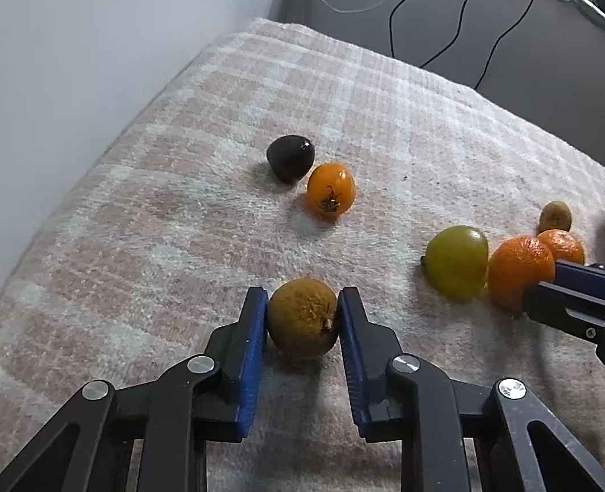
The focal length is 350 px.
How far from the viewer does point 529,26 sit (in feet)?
1.399

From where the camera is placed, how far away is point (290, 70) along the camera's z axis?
0.819ft

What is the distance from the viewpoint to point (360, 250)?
0.531 feet

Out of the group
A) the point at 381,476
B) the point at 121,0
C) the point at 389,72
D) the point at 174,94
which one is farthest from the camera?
the point at 389,72

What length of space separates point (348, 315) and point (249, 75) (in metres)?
0.199

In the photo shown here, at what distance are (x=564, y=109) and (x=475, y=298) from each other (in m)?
0.645

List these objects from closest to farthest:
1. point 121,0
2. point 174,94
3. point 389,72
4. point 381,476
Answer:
1. point 381,476
2. point 121,0
3. point 174,94
4. point 389,72

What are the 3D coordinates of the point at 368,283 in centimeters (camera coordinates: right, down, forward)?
(2.9, 1.7, 15.2)

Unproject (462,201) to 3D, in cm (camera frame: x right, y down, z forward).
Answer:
(10.2, -2.6, 20.7)

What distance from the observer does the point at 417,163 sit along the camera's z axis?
216mm

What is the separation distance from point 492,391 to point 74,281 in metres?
0.146

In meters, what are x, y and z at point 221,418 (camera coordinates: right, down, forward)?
(-0.018, 0.039, 0.071)

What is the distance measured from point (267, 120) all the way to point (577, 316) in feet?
0.649

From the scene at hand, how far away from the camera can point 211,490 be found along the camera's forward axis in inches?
3.54

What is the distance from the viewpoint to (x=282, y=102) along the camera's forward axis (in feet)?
0.724

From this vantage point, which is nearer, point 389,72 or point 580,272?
point 580,272

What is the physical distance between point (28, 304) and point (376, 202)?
0.174 metres

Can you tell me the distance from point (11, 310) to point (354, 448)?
0.462 feet

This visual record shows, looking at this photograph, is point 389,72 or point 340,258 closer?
point 340,258

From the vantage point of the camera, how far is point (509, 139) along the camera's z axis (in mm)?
277

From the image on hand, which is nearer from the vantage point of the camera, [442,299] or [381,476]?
[381,476]

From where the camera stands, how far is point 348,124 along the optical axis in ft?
0.728

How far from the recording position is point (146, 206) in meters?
0.149
